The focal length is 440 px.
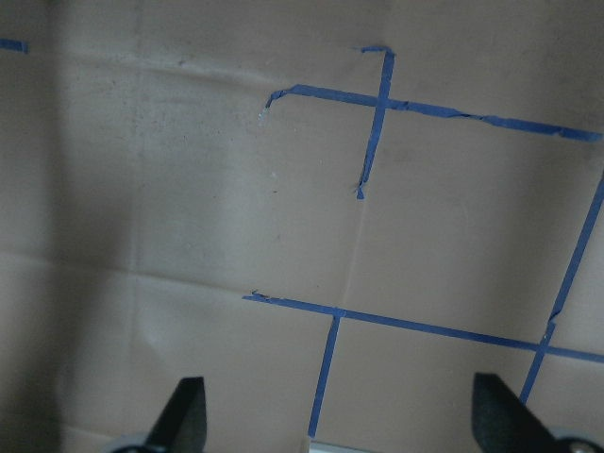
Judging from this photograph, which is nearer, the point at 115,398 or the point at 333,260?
the point at 333,260

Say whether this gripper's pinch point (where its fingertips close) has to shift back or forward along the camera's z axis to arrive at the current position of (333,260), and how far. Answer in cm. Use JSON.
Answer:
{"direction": "forward", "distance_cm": 33.4}

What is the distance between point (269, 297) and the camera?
0.515 m

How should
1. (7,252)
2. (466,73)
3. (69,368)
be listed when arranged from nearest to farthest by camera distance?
(466,73) → (7,252) → (69,368)

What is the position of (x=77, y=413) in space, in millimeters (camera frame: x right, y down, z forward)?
(-306, 254, 592)

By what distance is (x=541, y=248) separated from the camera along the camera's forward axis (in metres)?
0.470

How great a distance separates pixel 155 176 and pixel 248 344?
22.9 centimetres

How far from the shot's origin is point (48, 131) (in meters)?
0.478

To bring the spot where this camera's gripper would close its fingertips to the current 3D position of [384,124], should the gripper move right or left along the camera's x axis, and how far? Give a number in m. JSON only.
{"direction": "right", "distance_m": 0.070}

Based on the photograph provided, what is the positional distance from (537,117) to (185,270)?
1.344 ft

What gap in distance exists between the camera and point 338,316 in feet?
1.688

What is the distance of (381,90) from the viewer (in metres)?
0.436

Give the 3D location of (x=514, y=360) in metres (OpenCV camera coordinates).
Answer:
(0.246, 0.156, 0.512)

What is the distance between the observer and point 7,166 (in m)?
0.494

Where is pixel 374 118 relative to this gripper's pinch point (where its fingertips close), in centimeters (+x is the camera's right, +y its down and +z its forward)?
(5.9, -16.7, 28.5)

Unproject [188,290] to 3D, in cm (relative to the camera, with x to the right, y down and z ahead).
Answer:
(-13.7, 7.6, 52.2)

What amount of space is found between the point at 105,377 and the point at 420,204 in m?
0.453

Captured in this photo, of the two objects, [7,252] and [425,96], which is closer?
[425,96]

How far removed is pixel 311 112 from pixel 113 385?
17.00 inches

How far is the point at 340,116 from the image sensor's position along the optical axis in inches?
17.60

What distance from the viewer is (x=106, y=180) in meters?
0.489

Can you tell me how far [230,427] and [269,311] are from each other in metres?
0.180

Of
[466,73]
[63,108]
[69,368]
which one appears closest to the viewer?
[466,73]

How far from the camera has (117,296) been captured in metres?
0.532

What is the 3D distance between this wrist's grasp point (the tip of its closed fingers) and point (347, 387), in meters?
0.410

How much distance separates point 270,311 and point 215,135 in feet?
0.697
